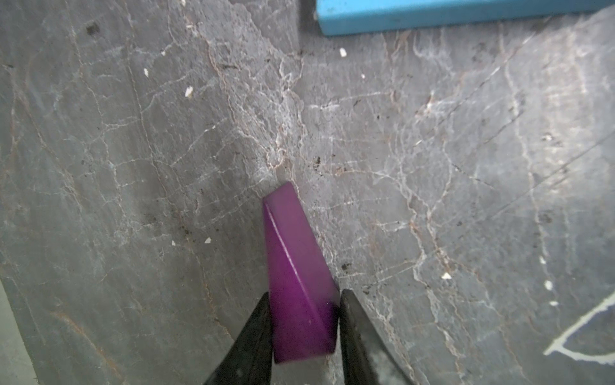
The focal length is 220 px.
Has the spot at column 318, row 196 got more than 4 centimeters of space between it and the camera? (yes/no) -> yes
How far back from the lens is the spot at column 264, row 125? Use centimeters. No need to be exact. Reply in plain English. -> It's roughly 10 centimeters from the lens.
Let me know the depth of the spot at column 462, row 222. Use centimeters. No need to be exact. Reply in plain English. -> It's roughly 8 centimeters from the lens.
what is distance between the spot at column 462, row 222 and the spot at column 445, row 164
Use centimeters. No need to be exact. Reply in plain English. -> About 2 centimeters apart.
Distance of the spot at column 264, row 125 relative to the spot at column 351, row 304? Use centimeters. No need to be exact. Reply in plain English. -> Just about 8 centimeters.
Give the depth of the spot at column 445, row 164 relative to the camera. Use centimeters. No need to be exact. Reply in plain English. -> It's 8 centimeters away.
